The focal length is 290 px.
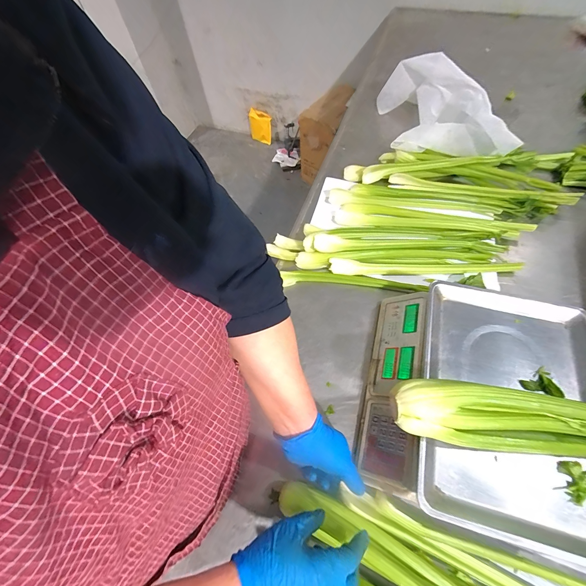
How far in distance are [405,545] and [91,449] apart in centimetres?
44.6

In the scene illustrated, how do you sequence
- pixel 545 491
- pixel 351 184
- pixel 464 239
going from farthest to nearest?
pixel 351 184 → pixel 464 239 → pixel 545 491

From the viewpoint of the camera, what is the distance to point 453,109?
757mm

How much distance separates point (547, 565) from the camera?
40.1cm

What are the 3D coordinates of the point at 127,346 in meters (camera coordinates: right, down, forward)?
(-0.095, 0.031, 0.165)

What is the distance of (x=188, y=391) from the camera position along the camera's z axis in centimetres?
20.5

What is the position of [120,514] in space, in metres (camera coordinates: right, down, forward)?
(-0.111, 0.142, 0.185)

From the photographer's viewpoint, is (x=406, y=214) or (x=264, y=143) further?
(x=264, y=143)

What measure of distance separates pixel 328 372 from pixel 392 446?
15.8 centimetres

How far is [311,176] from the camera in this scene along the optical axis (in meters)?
1.840

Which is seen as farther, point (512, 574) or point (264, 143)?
point (264, 143)

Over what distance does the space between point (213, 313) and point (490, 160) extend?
801mm

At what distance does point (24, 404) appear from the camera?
0.125 m

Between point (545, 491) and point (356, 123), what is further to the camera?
point (356, 123)

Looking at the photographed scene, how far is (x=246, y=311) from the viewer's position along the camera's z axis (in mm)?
324

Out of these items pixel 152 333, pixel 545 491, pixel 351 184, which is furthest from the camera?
pixel 351 184

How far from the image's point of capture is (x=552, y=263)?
2.100ft

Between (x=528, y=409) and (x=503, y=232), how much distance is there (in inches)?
16.14

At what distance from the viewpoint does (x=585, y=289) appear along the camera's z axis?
2.002 feet

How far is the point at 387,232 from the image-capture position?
664 mm

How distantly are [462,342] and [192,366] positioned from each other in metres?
0.424

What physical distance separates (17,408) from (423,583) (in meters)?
0.487

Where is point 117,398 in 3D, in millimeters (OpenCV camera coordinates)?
(-97, 59, 160)
